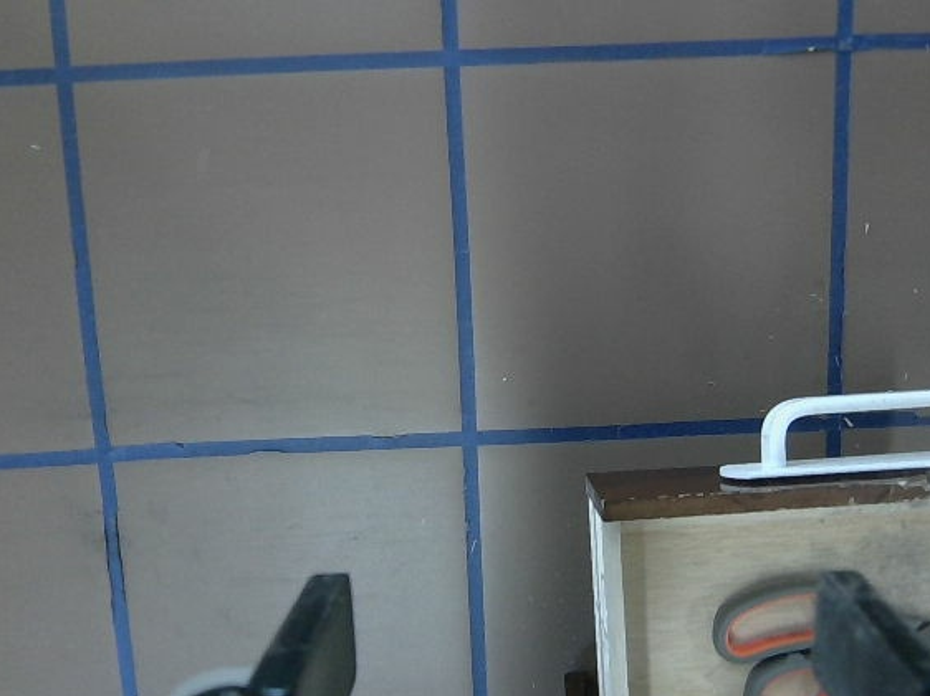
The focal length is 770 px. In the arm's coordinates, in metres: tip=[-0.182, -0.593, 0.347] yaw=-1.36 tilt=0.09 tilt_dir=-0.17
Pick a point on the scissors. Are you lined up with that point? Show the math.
Scissors: pixel (798, 655)
Spot straight below the gripper: (539, 391)
Gap right in the picture ≈ 0.125 m
Gap up in the picture ≈ -0.121 m
Picture right, in the arm's axes = (cos(yaw), sin(yaw)) = (cos(-1.36), sin(-1.36)) = (0.209, -0.978)
Picture up, in the arm's axes = (-sin(yaw), cos(yaw)) = (0.978, 0.209)
Move = gap right × picture right + gap up × picture up = 0.125 × (0.209, -0.978) + (-0.121) × (0.978, 0.209) = (-0.092, -0.148) m
Target = tip + move = (-0.182, -0.593) + (-0.092, -0.148) = (-0.274, -0.741) m
Length of the move = √((-0.092)² + (-0.148)²) = 0.174 m
Lined up (within 0.02 m)? 0.174 ≥ 0.02, so no
